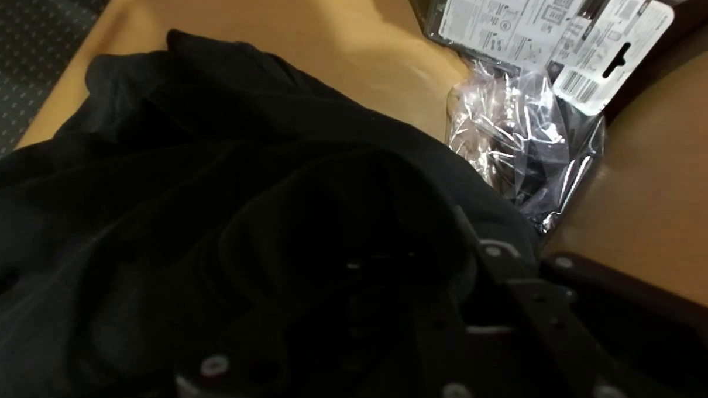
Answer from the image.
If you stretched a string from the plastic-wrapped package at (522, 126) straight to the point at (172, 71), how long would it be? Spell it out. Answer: Thirty centimetres
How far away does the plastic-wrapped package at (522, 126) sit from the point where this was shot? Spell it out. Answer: Thirty-seven centimetres
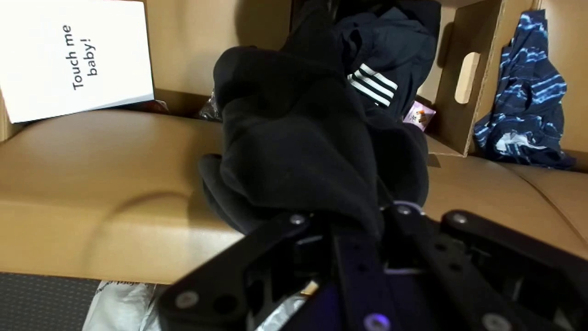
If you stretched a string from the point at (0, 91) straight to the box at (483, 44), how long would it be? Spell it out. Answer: Ninety-four centimetres
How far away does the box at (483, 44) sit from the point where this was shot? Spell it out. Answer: Seventy centimetres
